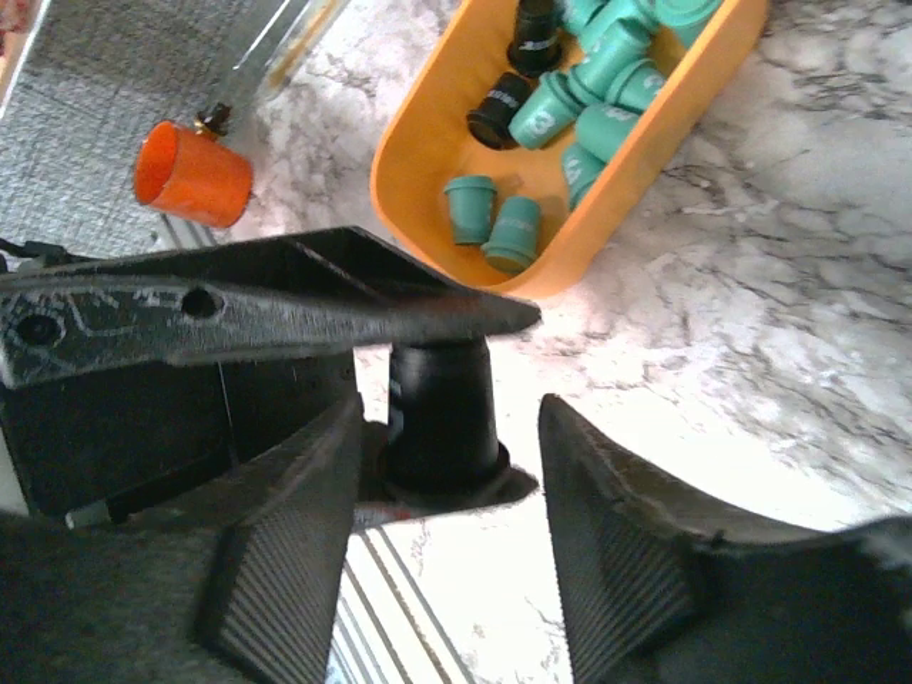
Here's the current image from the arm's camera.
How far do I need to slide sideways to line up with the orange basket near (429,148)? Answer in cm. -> left by 1.6 centimeters
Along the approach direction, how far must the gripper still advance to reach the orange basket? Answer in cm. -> approximately 27.3 centimeters
